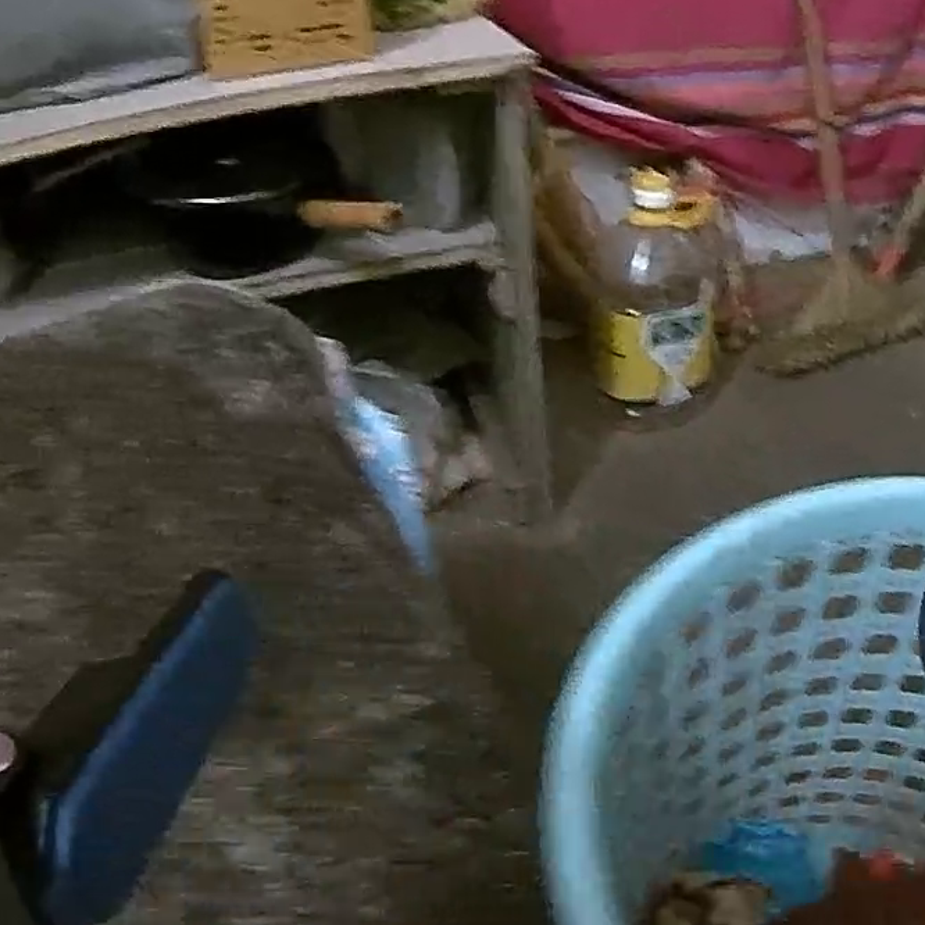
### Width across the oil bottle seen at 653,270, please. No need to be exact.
I'd put it at 6 inches.

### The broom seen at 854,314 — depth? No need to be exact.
Around 51 inches.

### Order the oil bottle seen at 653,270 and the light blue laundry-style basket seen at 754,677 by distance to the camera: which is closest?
Pretty sure it's the light blue laundry-style basket.

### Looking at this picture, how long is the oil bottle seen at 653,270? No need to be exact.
Estimated 13 inches.

